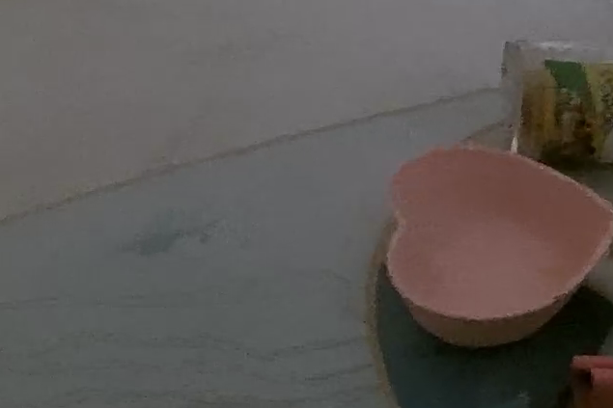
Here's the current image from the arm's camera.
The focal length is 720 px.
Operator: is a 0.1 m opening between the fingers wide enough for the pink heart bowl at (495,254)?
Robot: Yes.
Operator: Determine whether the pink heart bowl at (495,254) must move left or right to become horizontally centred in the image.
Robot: Left.
